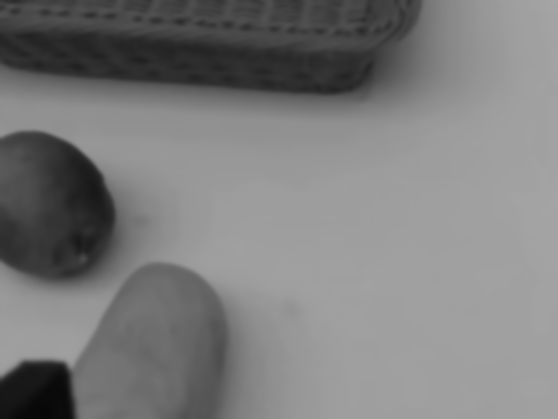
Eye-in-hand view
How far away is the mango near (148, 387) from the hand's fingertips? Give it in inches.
10.3
